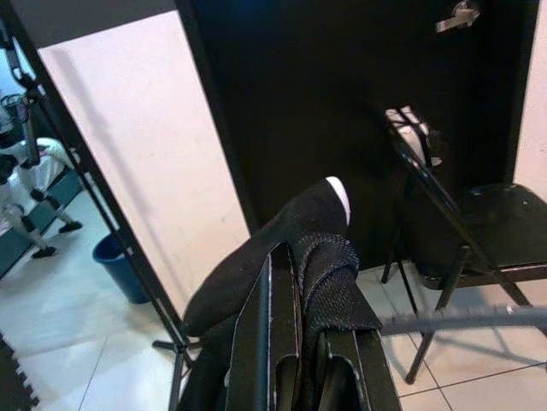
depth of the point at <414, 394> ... 87 centimetres.
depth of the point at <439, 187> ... 68 centimetres.
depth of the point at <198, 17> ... 81 centimetres.
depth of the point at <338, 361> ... 6 centimetres.
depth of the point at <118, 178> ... 94 centimetres.
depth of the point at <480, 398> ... 84 centimetres.
